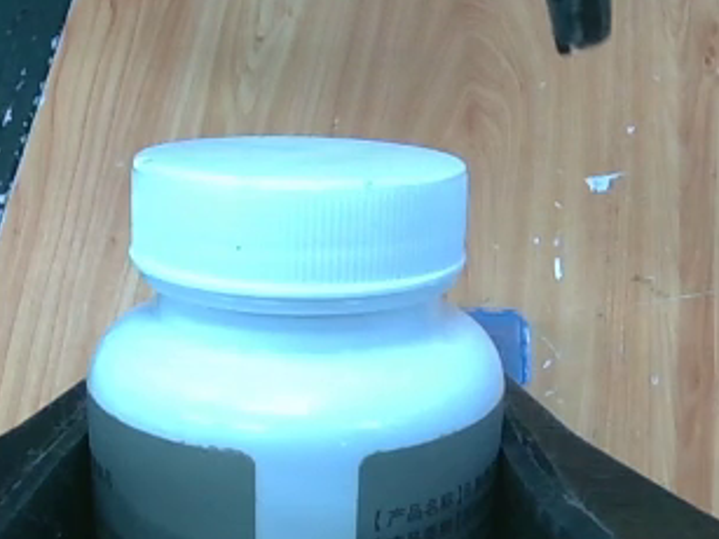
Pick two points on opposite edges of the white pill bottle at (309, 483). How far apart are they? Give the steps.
Real size ≈ 4.4 cm
Edge pixels: (94, 483), (492, 483)
Apparent size = 492 - 94 = 398 px
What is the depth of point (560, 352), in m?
0.336
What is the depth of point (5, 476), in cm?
9.6
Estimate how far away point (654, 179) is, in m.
0.363
